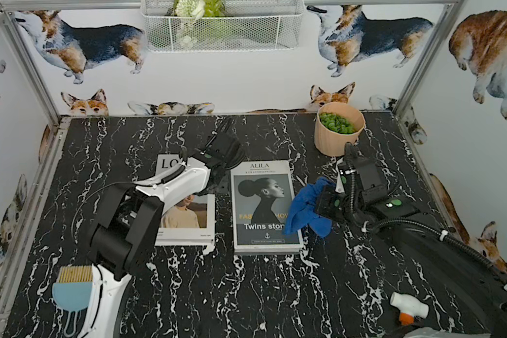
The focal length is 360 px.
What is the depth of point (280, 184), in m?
1.01
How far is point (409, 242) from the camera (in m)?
0.56
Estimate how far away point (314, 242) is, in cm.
94.7
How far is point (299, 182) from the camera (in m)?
1.07
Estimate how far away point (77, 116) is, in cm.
127.8
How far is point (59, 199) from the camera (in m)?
1.04
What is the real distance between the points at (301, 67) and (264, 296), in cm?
68.3
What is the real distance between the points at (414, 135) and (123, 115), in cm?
99.2
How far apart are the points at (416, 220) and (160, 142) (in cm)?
78.3
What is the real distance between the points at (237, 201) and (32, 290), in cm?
54.9
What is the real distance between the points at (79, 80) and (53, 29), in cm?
18.6
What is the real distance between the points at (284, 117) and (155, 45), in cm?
53.2
